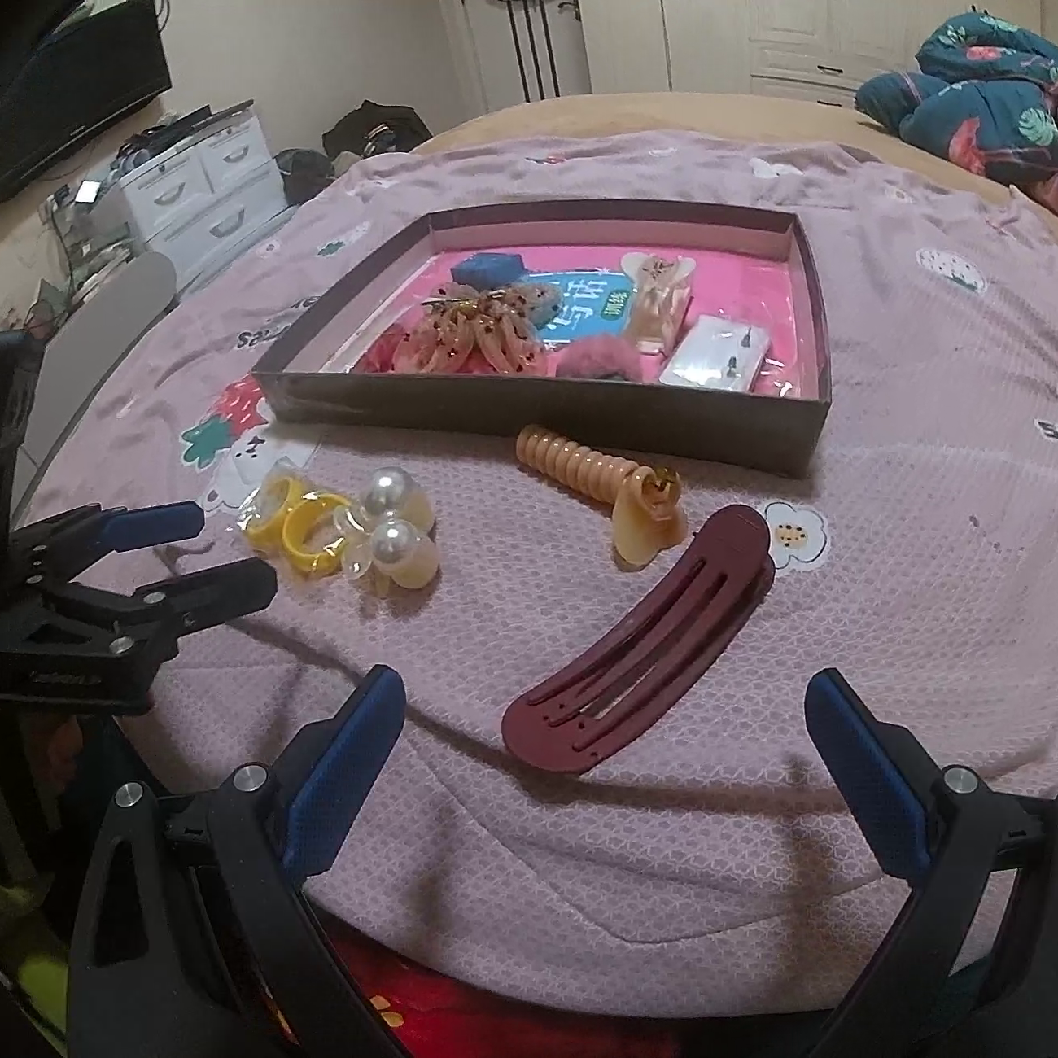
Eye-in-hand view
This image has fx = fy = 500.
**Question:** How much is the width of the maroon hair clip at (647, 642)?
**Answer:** It's about 3.2 cm across.

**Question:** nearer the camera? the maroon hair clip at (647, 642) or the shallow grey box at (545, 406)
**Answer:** The maroon hair clip is closer.

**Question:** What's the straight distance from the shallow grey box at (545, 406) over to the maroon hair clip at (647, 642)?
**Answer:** It comes to 10.3 cm.

